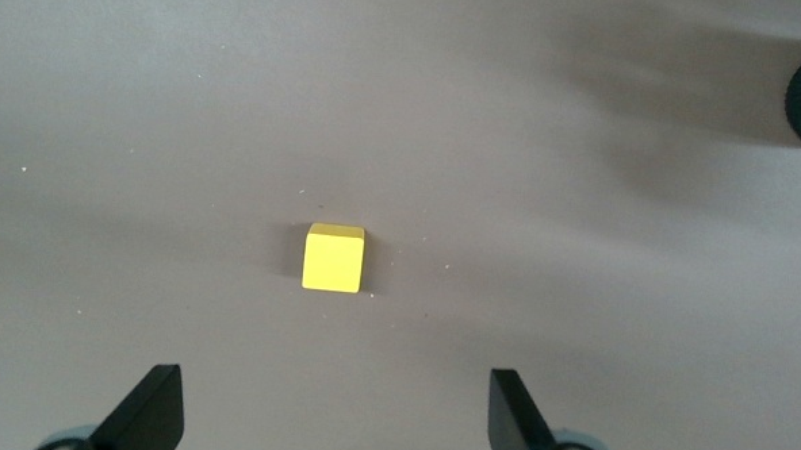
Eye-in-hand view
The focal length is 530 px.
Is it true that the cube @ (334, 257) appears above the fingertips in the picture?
yes
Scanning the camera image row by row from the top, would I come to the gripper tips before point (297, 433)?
yes
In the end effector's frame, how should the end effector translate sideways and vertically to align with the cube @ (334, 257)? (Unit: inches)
left by 0.9in; down by 1.2in
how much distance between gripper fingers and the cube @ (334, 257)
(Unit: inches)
approx. 11.5in
